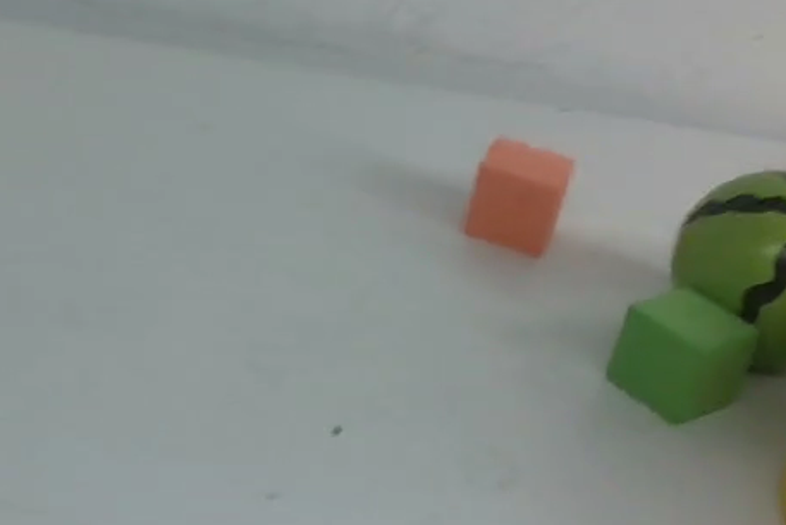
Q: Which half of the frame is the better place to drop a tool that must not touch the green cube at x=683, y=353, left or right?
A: left
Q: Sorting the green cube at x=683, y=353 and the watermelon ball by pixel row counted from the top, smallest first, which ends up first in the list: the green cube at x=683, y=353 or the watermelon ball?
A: the watermelon ball
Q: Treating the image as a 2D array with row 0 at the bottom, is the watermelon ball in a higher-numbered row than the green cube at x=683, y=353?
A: yes
